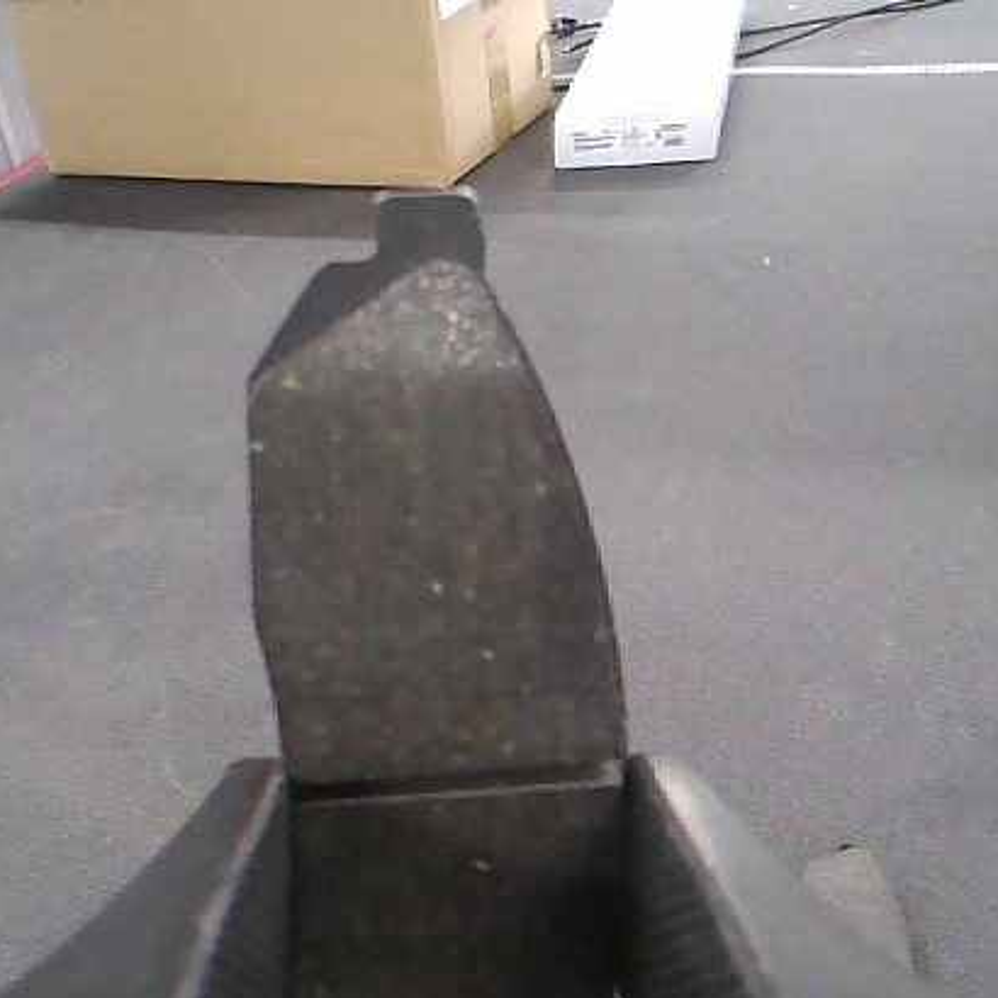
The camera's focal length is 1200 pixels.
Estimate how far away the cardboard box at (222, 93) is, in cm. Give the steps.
Real span: about 50.5 cm
Endpoints: (30, 93), (548, 93)
Apparent span = 548 - 30 = 518 px
Depth = focal length * real span / apparent span = 1200 * 50.5 / 518 = 117.0 cm
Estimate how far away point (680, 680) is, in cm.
49.6
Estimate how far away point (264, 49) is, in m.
1.04
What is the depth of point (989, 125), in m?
1.02
